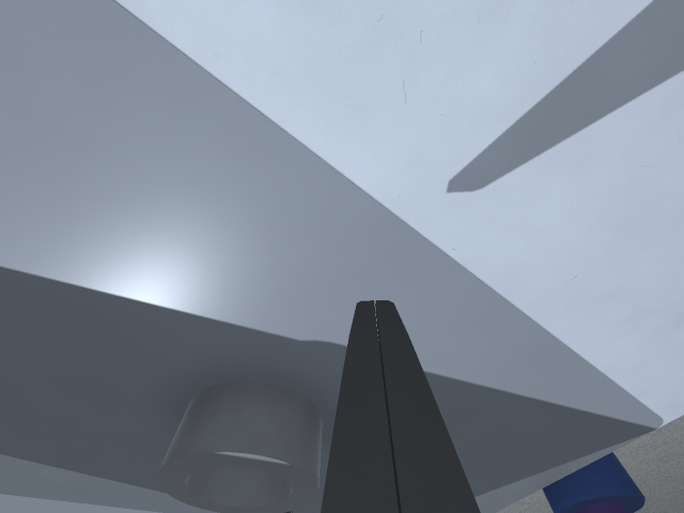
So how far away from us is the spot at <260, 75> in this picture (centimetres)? 11.1 cm
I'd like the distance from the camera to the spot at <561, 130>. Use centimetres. 12.2 cm
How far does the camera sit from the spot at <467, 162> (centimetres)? 12.9 cm
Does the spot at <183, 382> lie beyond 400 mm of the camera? Nope
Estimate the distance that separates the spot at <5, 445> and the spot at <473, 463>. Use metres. 0.455 m
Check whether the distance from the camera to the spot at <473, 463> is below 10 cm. Nope
